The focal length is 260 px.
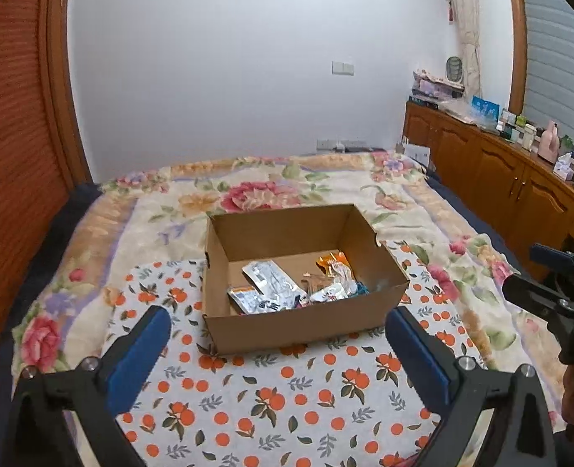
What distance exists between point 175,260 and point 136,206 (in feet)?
1.065

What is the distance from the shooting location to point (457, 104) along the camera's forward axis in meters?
1.312

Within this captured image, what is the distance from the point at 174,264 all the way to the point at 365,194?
2.200 feet

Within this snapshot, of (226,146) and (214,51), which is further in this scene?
(226,146)

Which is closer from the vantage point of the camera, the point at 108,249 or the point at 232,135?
the point at 108,249

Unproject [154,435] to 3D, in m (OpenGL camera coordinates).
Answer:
(-0.193, -0.299, -0.250)

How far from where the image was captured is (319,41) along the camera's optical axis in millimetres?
1397

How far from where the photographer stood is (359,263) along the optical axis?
1.699 feet

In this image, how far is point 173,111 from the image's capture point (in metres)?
1.492

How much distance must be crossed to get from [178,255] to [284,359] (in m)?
0.381

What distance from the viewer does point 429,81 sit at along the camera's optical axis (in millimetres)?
1465

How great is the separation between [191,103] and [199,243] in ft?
4.277

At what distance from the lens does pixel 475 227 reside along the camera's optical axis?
0.746 meters

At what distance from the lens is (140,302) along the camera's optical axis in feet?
1.486

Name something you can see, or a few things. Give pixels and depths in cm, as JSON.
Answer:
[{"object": "cardboard box", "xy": [303, 325], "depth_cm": 35.7}, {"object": "snack packets", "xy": [278, 287], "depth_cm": 48.6}, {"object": "orange-print cloth", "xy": [281, 408], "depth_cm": 31.5}]

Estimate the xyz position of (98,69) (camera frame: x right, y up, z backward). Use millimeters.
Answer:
(-1276, 1135, -1117)

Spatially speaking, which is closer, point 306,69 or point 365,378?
point 365,378

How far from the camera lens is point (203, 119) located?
1.583 metres
